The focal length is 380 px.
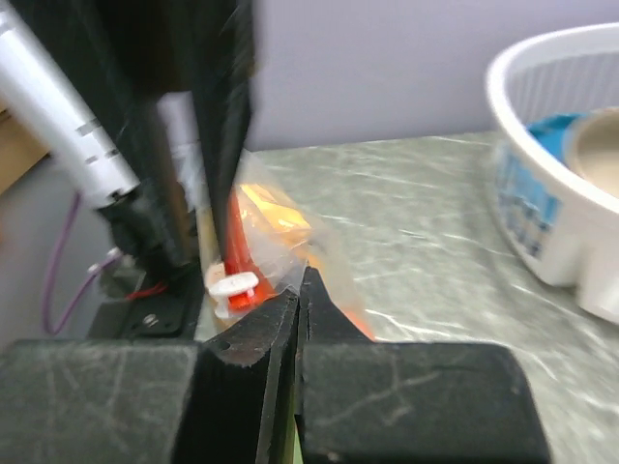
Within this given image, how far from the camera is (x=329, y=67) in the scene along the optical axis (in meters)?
0.601

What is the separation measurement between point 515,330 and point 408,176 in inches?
10.69

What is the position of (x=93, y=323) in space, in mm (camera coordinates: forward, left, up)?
(451, 267, -112)

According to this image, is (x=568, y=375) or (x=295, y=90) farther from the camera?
(x=295, y=90)

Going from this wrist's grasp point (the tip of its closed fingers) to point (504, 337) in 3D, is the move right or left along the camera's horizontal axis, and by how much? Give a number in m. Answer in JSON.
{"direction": "right", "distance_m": 0.199}

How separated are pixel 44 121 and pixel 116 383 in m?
0.382

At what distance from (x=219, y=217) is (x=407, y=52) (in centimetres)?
53.7

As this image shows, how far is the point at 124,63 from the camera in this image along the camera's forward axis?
0.381 feet

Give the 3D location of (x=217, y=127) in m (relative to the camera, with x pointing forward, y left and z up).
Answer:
(0.131, 0.034, 0.036)

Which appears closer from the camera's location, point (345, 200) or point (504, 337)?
point (504, 337)

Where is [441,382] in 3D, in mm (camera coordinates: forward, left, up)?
(32, -11, -13)

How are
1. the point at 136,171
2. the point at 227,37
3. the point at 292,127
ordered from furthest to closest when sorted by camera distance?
the point at 292,127 > the point at 136,171 > the point at 227,37

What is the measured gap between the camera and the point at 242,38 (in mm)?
114

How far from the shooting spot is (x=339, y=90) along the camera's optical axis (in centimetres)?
62.6

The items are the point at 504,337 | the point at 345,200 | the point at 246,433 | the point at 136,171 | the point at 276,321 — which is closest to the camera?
the point at 246,433

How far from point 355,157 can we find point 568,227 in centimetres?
34.9

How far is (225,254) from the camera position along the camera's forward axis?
157 mm

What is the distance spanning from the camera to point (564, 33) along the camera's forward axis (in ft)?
1.631

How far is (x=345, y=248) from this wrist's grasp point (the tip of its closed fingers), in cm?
34.9

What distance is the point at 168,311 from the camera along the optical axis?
447 millimetres

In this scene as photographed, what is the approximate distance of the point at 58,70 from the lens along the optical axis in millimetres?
110

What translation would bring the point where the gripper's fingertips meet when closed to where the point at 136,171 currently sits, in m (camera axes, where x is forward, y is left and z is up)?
(-0.014, 0.059, 0.039)

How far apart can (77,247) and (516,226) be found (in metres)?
0.590

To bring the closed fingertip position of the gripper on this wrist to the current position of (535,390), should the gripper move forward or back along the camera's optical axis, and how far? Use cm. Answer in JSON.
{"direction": "forward", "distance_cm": 20.3}

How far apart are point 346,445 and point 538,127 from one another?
0.535m

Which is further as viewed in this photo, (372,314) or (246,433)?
(372,314)

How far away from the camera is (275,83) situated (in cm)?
62.1
